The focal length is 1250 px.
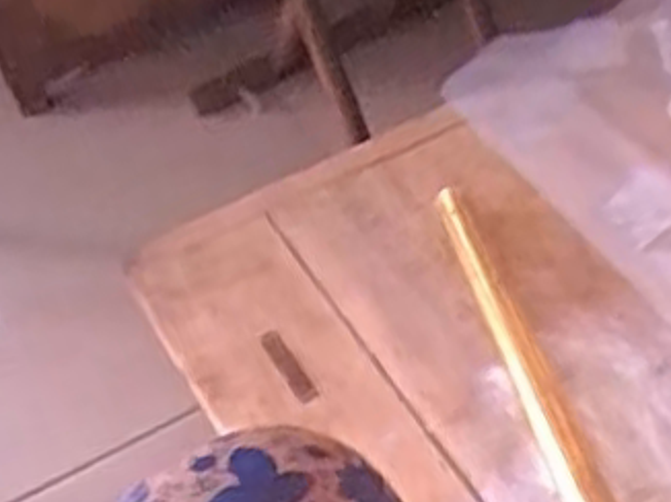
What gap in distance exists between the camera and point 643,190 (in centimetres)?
76.4

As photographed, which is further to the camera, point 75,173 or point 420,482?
point 75,173

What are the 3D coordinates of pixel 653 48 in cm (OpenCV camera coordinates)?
(21.5, -13.7, 84.5)

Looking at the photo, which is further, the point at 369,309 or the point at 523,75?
the point at 523,75

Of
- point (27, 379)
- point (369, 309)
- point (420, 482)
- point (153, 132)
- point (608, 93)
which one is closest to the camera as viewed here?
point (420, 482)

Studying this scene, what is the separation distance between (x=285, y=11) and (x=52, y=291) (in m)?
0.352

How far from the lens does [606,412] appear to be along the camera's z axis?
0.676 meters

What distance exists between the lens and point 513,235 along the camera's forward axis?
0.753m

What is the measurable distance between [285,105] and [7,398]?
40.9cm

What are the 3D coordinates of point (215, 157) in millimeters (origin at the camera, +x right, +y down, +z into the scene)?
(-126, -98, 1335)

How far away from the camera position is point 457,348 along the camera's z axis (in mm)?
713

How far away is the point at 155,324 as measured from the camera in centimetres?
77.2

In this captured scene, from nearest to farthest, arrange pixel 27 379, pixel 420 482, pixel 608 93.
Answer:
pixel 420 482
pixel 608 93
pixel 27 379

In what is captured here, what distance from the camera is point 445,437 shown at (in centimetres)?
67.1

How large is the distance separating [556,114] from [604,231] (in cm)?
10.8

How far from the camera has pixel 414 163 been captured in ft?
2.688

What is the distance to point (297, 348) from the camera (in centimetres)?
71.6

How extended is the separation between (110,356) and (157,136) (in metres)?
0.309

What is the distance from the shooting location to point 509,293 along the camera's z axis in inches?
28.59

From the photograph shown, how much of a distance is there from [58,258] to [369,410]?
2.051 feet

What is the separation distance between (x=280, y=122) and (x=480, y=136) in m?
0.530

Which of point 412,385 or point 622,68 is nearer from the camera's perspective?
point 412,385

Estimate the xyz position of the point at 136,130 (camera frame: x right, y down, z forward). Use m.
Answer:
(-0.205, -0.124, 1.320)
